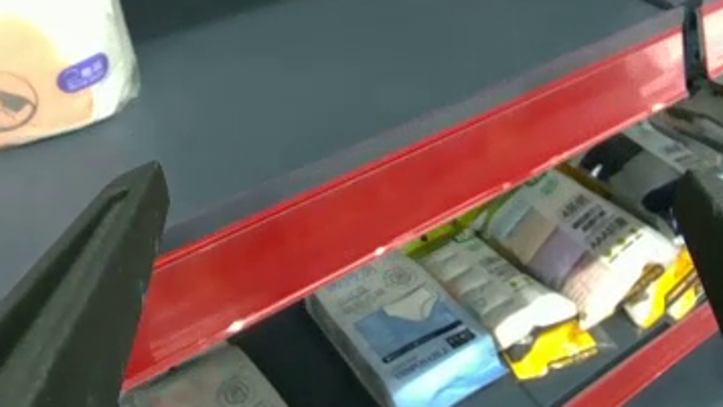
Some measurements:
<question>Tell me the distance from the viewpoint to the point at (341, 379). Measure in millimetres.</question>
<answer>675 millimeters</answer>
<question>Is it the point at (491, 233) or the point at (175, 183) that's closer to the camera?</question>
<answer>The point at (175, 183)</answer>
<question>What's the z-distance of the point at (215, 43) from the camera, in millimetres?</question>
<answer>355 millimeters</answer>
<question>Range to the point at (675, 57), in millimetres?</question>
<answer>362 millimeters</answer>
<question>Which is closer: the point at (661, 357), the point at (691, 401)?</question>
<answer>The point at (661, 357)</answer>
